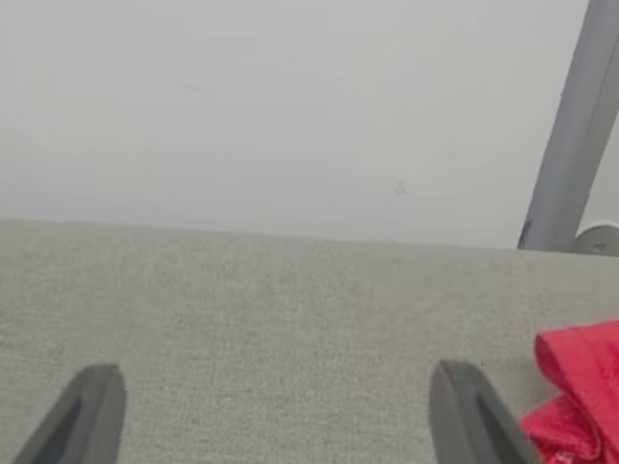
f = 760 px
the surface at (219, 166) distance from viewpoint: 56 cm
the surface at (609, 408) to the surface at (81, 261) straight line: 24 cm
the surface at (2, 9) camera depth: 49 cm
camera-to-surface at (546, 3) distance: 52 cm
